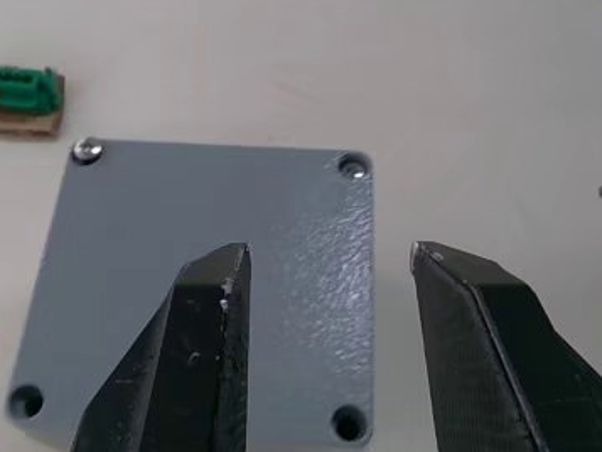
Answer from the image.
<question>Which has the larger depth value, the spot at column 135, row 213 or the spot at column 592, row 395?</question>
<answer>The spot at column 135, row 213</answer>
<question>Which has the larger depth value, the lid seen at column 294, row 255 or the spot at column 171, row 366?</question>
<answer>The lid seen at column 294, row 255</answer>
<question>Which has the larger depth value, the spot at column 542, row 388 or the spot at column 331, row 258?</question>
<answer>The spot at column 331, row 258</answer>
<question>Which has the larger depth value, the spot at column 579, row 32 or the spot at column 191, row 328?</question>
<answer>The spot at column 579, row 32</answer>
